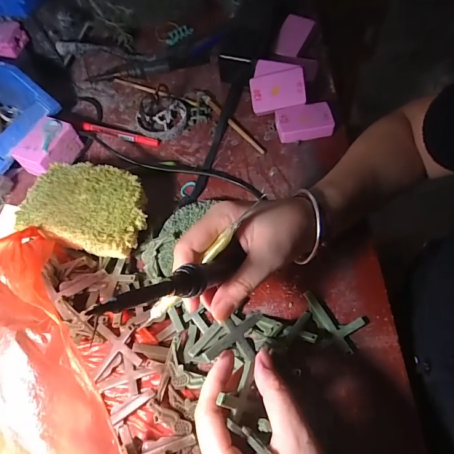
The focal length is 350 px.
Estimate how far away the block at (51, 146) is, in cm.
43.9
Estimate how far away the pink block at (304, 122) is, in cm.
45.0
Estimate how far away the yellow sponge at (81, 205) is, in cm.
36.5
